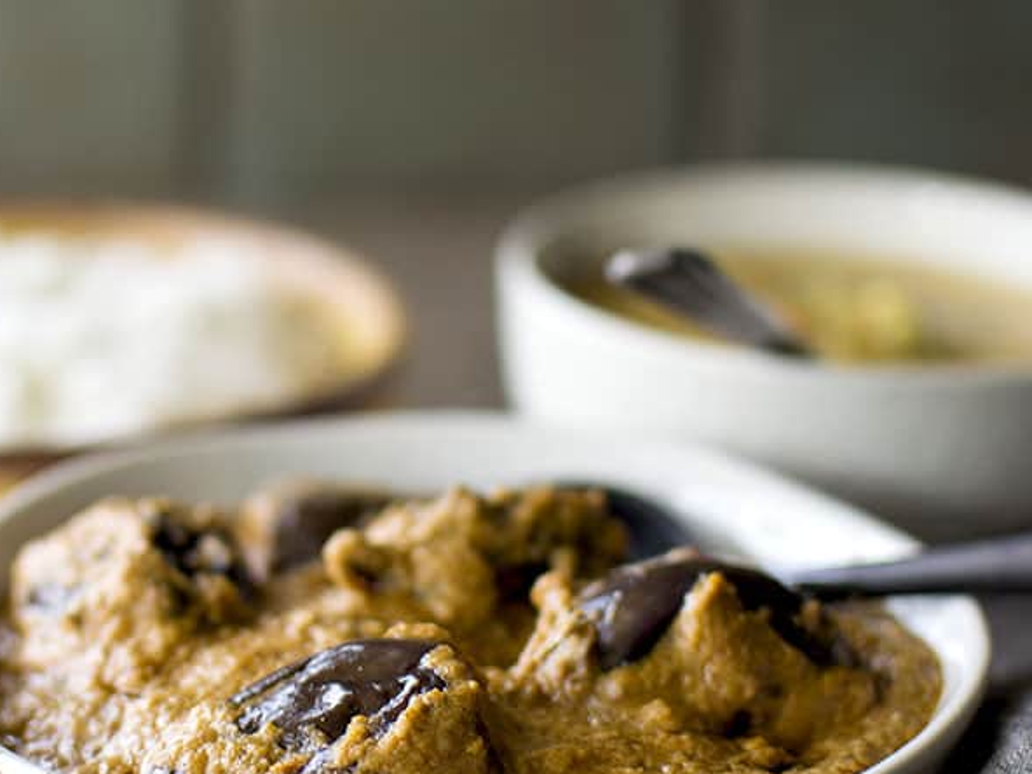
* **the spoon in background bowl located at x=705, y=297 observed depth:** 654 mm
